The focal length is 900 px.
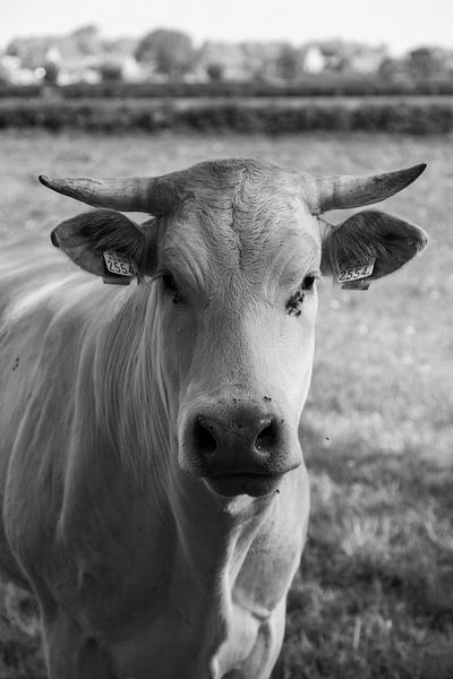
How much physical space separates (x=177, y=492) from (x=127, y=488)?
25 centimetres

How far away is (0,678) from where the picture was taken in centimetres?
377

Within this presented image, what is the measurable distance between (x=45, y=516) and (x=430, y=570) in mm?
2169

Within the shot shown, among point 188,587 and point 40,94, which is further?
point 40,94

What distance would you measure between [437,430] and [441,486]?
0.83 metres

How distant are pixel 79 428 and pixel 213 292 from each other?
88 centimetres

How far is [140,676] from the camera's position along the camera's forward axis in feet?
9.66

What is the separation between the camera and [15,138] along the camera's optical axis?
59.9 feet

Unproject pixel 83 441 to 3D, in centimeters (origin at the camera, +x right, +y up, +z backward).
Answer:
(-47, -33, -292)

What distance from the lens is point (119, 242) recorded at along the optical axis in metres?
2.64

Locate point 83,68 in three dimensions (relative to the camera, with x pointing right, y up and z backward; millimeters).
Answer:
(-7156, 13548, -44969)

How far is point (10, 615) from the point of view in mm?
4203

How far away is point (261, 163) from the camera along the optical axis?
8.60ft

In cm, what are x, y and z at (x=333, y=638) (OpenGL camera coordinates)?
(47, -131, -393)

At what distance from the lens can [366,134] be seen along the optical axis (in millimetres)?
18078

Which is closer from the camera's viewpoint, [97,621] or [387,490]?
[97,621]

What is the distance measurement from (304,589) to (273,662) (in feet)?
3.51

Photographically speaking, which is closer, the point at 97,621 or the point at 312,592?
the point at 97,621

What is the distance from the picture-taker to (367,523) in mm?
4750

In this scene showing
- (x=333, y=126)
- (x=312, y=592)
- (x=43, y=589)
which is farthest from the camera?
(x=333, y=126)

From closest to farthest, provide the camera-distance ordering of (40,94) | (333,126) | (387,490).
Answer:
(387,490)
(333,126)
(40,94)

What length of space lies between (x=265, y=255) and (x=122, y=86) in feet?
73.9

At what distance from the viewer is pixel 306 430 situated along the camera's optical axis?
19.2ft
